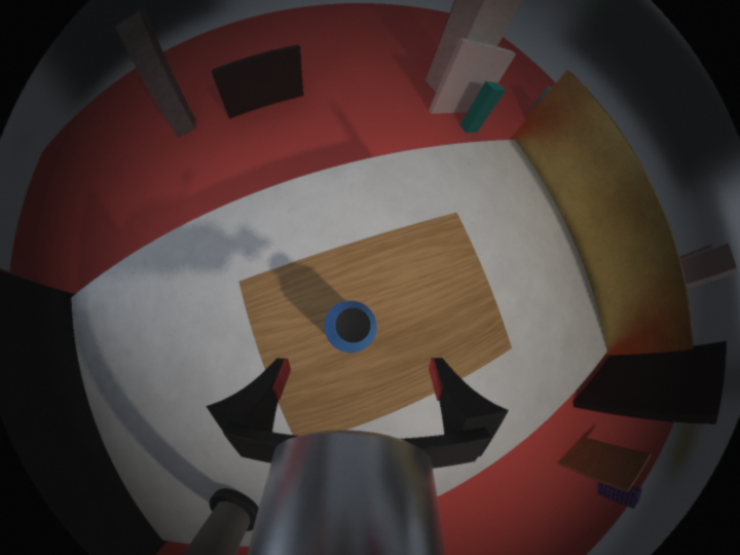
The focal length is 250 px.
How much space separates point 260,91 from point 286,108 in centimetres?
22.9

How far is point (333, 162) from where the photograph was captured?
50.86 inches

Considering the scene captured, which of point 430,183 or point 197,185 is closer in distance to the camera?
point 430,183

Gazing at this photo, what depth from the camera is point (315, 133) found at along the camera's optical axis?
4.369 feet

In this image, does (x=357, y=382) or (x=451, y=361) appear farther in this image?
(x=451, y=361)

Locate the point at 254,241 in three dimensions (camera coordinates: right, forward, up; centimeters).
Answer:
(-17.7, 34.6, 5.6)

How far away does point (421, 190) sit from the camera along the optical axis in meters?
0.40

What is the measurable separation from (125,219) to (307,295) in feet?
5.80

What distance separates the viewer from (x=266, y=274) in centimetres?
33.6

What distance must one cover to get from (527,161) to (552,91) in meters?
0.20

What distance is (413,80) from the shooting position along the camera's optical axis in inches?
63.24

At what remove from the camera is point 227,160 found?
1218mm

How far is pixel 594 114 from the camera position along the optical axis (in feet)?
0.84

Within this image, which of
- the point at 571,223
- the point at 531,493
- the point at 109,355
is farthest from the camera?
the point at 531,493

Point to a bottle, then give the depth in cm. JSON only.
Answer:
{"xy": [350, 326], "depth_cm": 20.4}

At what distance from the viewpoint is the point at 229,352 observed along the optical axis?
30.4cm

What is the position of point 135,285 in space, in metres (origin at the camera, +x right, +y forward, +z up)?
(-0.422, 0.297, -0.014)

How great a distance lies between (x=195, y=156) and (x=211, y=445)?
168.1 cm
